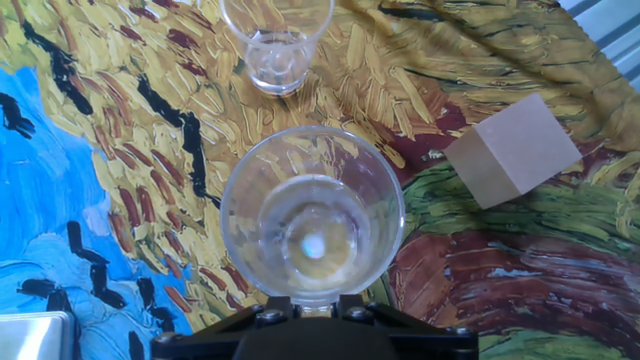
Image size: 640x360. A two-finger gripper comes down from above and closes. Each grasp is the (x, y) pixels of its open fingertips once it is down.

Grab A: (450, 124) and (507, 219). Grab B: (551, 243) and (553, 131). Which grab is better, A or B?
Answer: A

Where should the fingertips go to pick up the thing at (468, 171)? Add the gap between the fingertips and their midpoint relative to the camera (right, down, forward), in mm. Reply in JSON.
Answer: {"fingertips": [[474, 113], [541, 197]], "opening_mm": 81, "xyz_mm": [143, -16, 351]}

